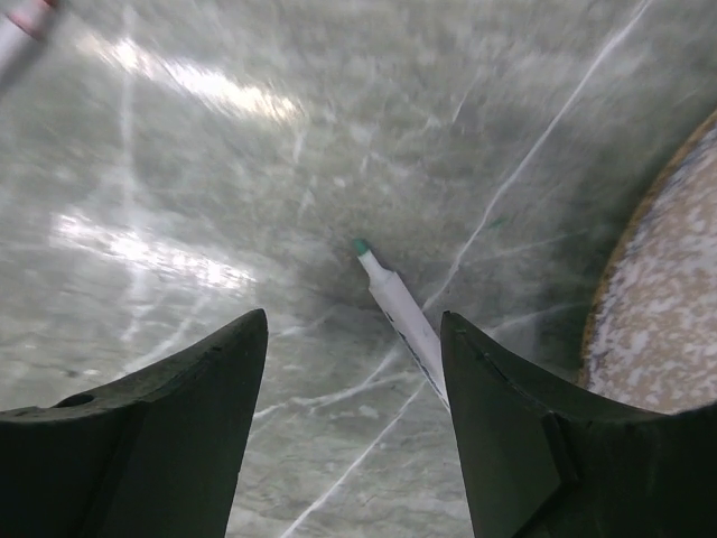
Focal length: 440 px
> you're the gripper. is the white pen located at (24, 25) less than 0.2 metres from your fingertips?
yes
